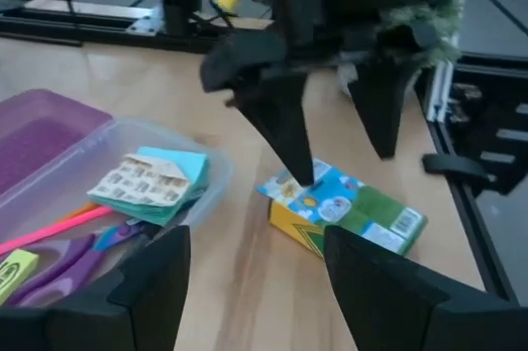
Input: Which side should I shove the crayon box near <346, 210> from, left or right, so it slides out of the frame across the more distant side edge?
A. left B. right
Output: B
Input: Suppose you trimmed away the right half of the picture. Would most of the crayon box near <346, 210> remain?
A. no B. yes
Output: A
